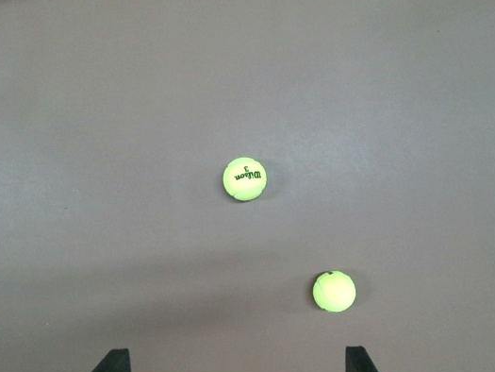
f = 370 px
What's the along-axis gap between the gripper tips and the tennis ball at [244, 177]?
404 millimeters.

